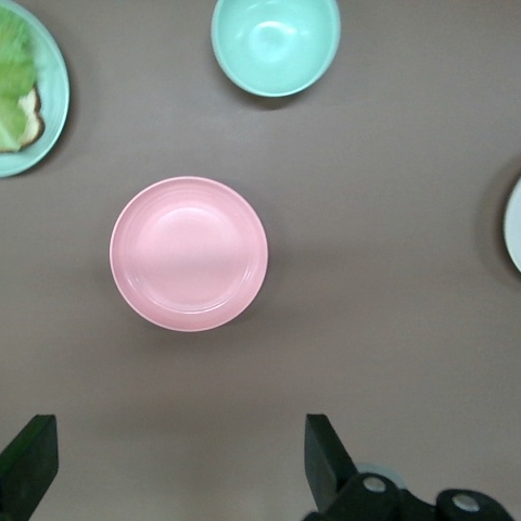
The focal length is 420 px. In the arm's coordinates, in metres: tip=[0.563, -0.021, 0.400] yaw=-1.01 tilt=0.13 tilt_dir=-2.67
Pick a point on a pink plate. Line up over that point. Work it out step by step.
Pink plate: pixel (189, 244)
Where the gripper would land: (203, 249)
Error right in the image: about -0.019 m
Error up in the image: about 0.006 m
Image right, in the arm's axes = (cos(yaw), sin(yaw)) = (cos(-1.01), sin(-1.01)) = (0.532, -0.847)
Image up, in the arm's axes = (-sin(yaw), cos(yaw)) = (0.847, 0.532)
Move = error right * image right + error up * image up = -0.019 * (0.532, -0.847) + 0.006 * (0.847, 0.532) = (-0.005, 0.019) m
Goal = tip + move = (0.563, -0.021) + (-0.005, 0.019) = (0.558, -0.002) m
Length of the move = sqrt((-0.005)^2 + 0.019^2) = 0.01965 m
Lined up to begin with (within 0.02 m)? 0.01965 < 0.02, so yes
